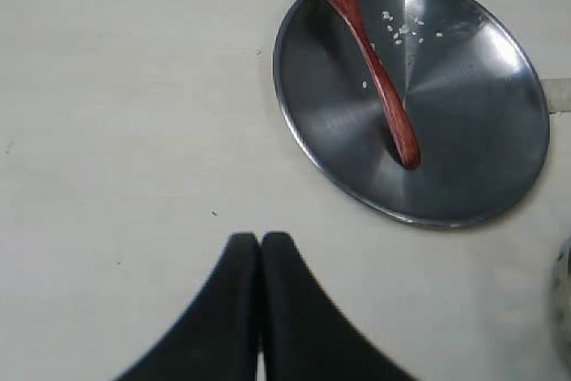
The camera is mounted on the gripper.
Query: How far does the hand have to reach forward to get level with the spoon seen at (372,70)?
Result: ~26 centimeters
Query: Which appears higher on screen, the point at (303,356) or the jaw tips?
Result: The jaw tips
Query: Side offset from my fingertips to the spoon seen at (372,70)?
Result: Right by 8 centimeters
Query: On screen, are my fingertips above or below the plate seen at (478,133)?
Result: Below
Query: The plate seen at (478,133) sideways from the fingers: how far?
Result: Right by 15 centimeters
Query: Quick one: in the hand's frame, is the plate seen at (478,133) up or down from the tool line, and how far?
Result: Down by 6 centimeters
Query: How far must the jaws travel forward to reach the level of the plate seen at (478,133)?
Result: ~25 centimeters
